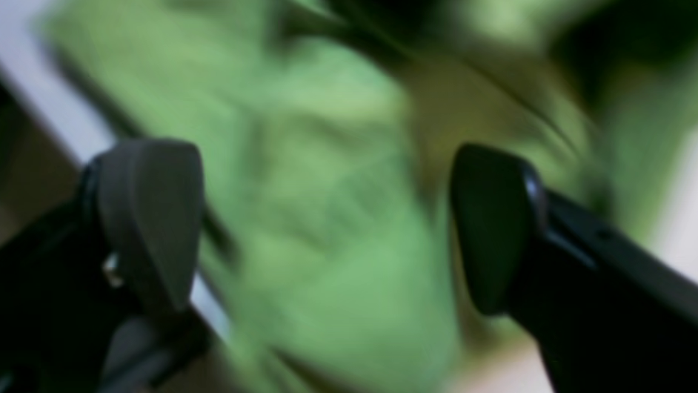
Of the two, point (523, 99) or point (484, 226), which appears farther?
point (523, 99)

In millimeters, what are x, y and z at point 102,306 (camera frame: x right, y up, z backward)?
(-44, -20, -69)

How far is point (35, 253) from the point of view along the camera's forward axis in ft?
0.192

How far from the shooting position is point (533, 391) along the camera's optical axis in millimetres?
173

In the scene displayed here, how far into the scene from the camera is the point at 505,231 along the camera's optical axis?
77mm

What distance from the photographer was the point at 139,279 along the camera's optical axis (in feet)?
0.242

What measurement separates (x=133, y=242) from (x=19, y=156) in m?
1.193

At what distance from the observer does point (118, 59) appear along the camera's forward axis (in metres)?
0.169

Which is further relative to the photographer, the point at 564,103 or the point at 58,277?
the point at 564,103

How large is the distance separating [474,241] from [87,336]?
2.93 inches

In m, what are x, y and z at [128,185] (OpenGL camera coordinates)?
(-0.037, 0.002, -0.066)

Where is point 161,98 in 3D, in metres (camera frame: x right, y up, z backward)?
(-0.080, 0.042, -0.170)

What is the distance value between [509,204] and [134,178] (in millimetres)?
66

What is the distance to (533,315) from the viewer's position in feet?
0.242

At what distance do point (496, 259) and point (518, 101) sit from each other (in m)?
0.095

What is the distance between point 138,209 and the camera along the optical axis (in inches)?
2.63

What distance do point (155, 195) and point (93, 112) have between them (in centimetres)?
13.9

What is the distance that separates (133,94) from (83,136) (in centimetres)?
3.5

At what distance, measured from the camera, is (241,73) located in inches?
6.83

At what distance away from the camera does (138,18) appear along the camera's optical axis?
172 millimetres

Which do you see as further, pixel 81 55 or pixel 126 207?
pixel 81 55

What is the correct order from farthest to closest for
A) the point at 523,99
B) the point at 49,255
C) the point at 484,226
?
1. the point at 523,99
2. the point at 484,226
3. the point at 49,255

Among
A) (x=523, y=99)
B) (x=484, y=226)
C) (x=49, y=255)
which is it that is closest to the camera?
(x=49, y=255)
